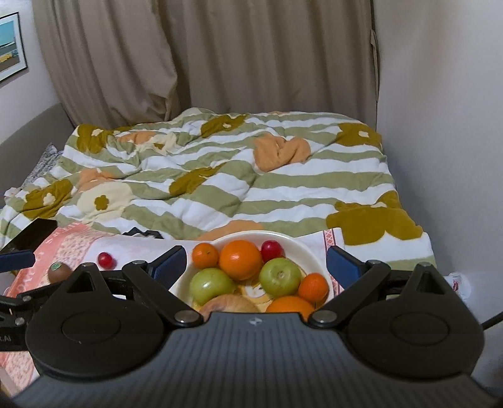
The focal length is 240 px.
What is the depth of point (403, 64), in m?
0.70
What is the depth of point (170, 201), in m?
0.77
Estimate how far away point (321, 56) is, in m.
1.10
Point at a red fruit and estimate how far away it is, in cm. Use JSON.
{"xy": [271, 249], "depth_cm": 31.0}
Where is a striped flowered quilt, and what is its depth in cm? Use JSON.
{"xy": [182, 177], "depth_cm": 81.7}
